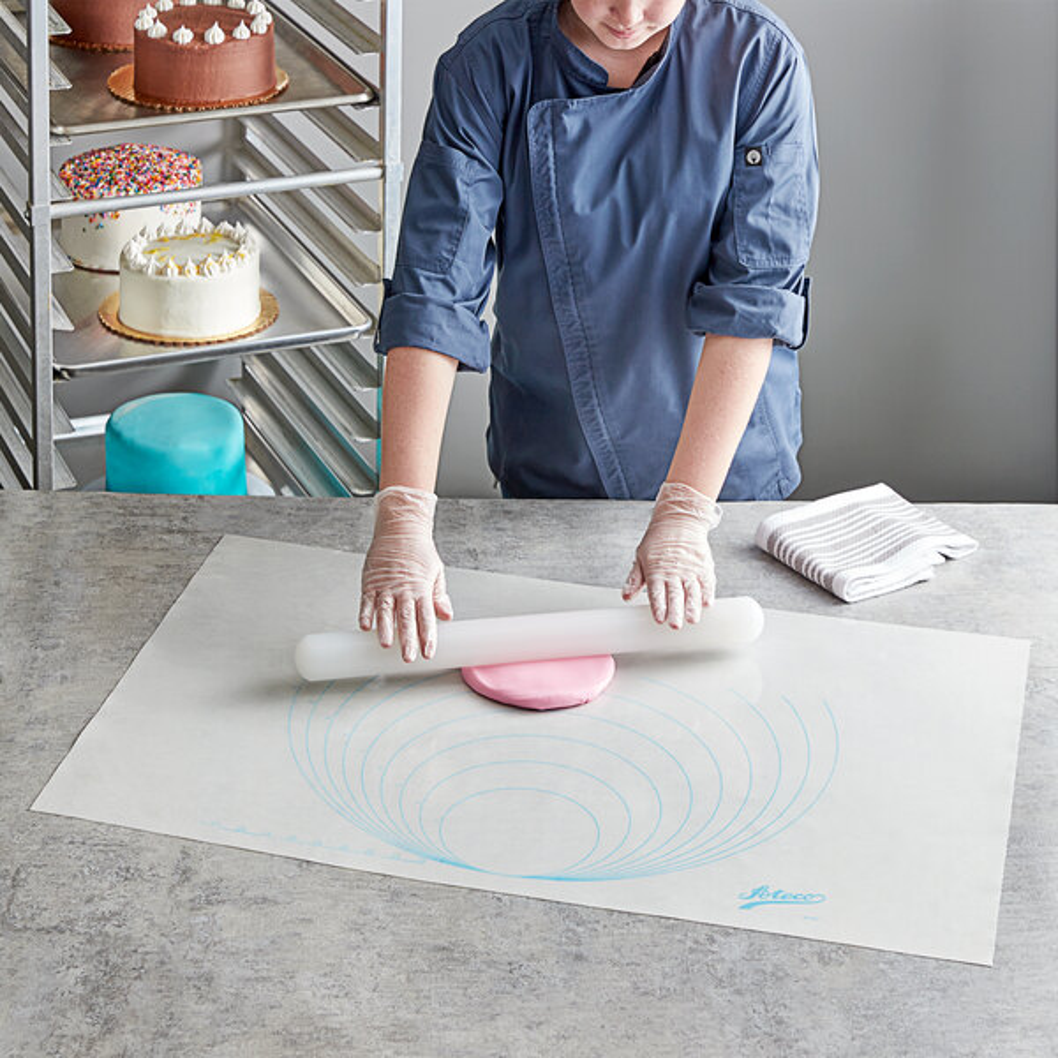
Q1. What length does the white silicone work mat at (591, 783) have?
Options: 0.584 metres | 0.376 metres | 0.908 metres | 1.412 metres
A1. 0.908 metres

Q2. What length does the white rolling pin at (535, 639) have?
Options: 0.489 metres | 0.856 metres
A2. 0.489 metres

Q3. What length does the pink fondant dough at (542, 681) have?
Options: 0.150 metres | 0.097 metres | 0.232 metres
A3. 0.150 metres

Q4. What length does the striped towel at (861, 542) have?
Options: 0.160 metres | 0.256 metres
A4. 0.256 metres

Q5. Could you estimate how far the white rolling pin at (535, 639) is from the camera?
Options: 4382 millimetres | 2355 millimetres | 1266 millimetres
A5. 2355 millimetres

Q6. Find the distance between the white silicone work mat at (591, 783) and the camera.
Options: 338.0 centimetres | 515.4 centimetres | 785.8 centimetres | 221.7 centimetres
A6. 221.7 centimetres

